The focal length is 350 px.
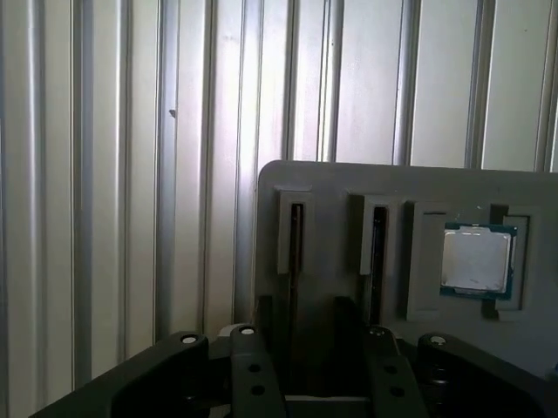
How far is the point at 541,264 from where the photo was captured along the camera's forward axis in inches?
6.98

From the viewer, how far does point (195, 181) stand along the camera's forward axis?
17.0 centimetres

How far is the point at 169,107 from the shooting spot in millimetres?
167

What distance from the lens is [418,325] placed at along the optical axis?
0.176 m

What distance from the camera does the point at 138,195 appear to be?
169mm

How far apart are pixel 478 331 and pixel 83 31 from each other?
24.7 centimetres

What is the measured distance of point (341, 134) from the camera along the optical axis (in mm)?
173

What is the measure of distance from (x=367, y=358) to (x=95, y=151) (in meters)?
0.151

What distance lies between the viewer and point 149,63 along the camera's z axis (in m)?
0.164

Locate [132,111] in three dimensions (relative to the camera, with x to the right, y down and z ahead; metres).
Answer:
(-0.071, -0.049, 0.166)

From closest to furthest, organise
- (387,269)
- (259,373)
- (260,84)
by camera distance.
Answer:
(259,373) < (387,269) < (260,84)

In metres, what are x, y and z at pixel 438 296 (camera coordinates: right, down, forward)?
(0.078, 0.041, 0.168)

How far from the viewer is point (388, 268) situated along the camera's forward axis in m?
0.149

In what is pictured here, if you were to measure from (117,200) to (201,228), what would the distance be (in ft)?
0.142

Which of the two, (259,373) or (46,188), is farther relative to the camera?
(46,188)

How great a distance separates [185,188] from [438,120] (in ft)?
0.438

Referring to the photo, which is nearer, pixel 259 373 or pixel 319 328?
pixel 259 373

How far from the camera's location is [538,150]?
181 mm

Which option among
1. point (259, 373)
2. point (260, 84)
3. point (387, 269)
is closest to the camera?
point (259, 373)

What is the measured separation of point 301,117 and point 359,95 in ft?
0.104

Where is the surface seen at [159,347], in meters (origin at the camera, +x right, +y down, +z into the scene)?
(-0.036, 0.040, 0.101)

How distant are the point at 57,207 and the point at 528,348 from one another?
253mm

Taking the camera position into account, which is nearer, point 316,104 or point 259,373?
point 259,373
